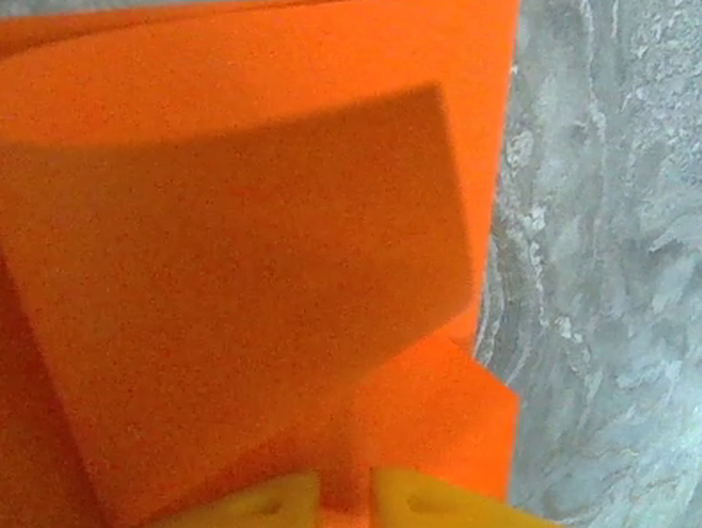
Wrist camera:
the spot at [560, 319] distance from viewpoint ... 133 mm
the spot at [486, 484] distance from viewpoint ... 117 mm
camera range to the spot at [215, 173] ... 63 mm
depth order the spot at [255, 208] vs the spot at [644, 50] - farther ... The spot at [644, 50]
the spot at [143, 329] z distance from camera ... 63 mm
distance between the spot at [486, 484] and the spot at [247, 290] ... 66 mm
the spot at [247, 290] depth estimate ... 71 mm
